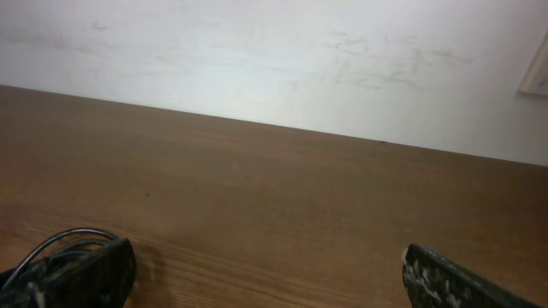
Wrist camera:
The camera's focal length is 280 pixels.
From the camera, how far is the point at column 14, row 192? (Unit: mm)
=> Around 373 millimeters.
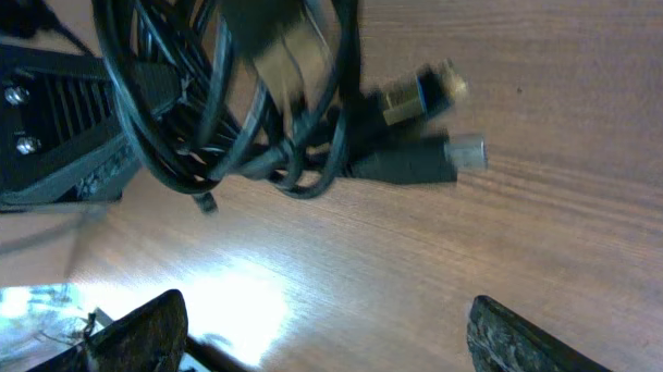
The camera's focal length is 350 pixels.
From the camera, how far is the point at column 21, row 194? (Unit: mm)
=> Around 136 millimeters.
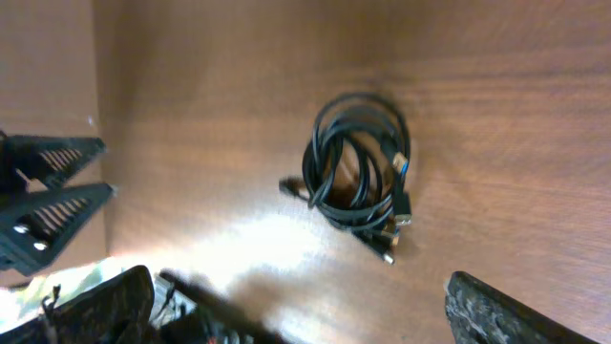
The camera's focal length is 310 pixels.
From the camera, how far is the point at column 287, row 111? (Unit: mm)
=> Around 392 millimeters.
